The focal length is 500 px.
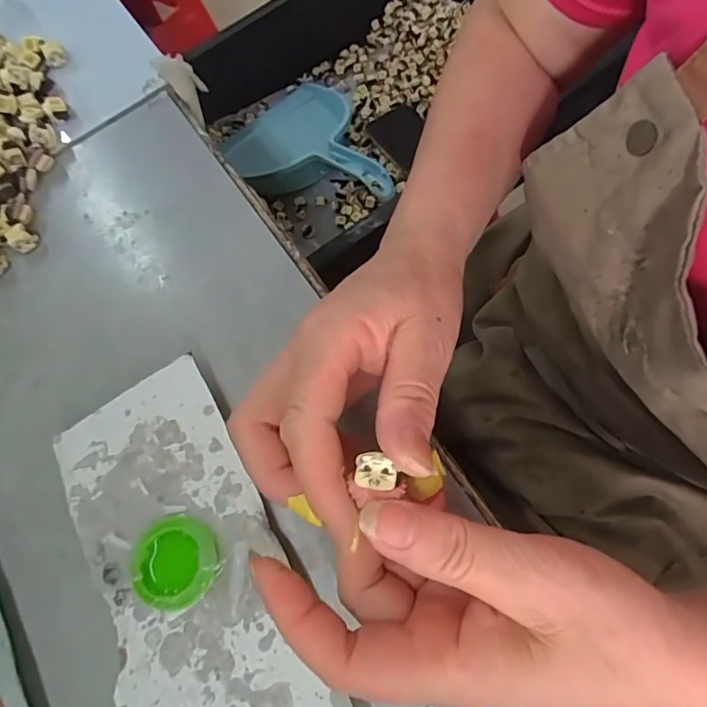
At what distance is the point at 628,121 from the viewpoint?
208 mm

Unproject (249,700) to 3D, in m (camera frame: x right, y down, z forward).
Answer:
(-0.043, 0.145, 0.206)

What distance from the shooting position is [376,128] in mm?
713

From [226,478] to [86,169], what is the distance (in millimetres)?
252

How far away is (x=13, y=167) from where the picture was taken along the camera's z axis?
340 mm

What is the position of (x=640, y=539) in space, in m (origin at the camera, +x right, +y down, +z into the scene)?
(0.191, 0.124, 0.320)

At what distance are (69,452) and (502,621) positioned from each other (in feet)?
0.730

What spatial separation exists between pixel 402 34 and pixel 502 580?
0.888 meters

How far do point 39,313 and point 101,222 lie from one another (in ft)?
0.229

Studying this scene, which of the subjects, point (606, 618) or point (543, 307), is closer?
point (606, 618)

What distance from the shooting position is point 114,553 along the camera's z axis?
23.6 cm

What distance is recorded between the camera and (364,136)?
72.1 cm

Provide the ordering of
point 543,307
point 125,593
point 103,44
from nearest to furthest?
point 125,593
point 543,307
point 103,44

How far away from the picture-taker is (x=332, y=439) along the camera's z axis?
172 millimetres

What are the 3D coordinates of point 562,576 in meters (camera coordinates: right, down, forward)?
(0.068, 0.072, 0.155)

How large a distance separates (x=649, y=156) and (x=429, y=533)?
174 mm

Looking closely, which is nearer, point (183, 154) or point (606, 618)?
point (606, 618)

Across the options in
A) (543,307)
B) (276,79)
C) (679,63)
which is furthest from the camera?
(276,79)

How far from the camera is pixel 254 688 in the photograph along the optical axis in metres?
0.207

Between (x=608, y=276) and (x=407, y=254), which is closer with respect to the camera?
(x=407, y=254)

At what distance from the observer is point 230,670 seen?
0.211 metres

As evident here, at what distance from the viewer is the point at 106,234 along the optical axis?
1.087ft

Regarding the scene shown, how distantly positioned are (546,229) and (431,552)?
0.189 metres
